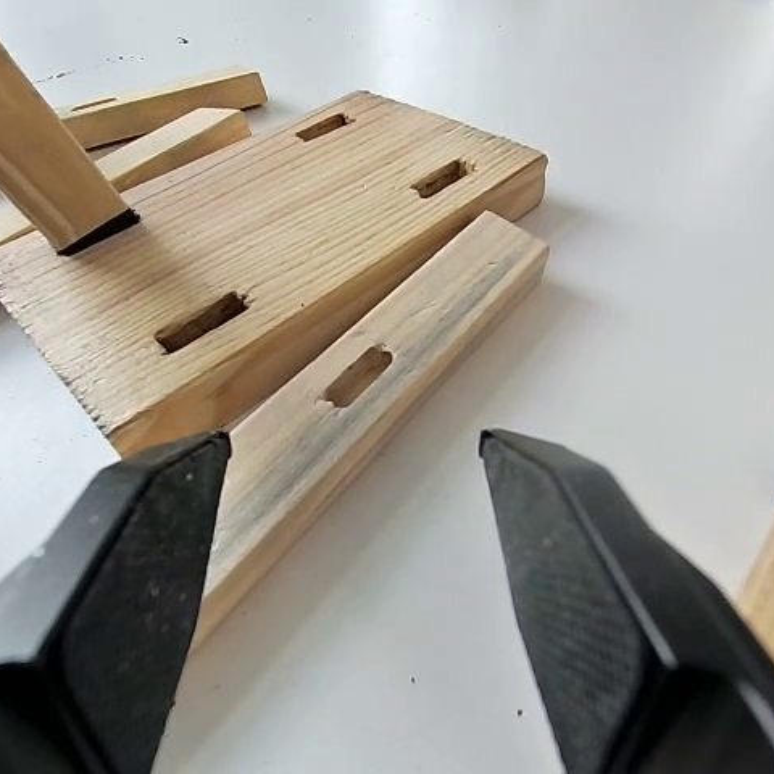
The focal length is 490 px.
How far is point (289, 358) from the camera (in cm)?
16.6
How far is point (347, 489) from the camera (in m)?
0.145
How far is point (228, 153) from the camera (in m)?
0.228
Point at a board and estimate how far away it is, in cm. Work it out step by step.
Position in the image: (265, 245)
Endpoints: (52, 363), (534, 151)
Size in the image = √((534 − 52)² + (363 − 151)²) = 527 px
True size ≈ 20.6 cm
Depth = focal length × true size ÷ size in the image = 490 × 20.6 ÷ 527 = 19.2 cm
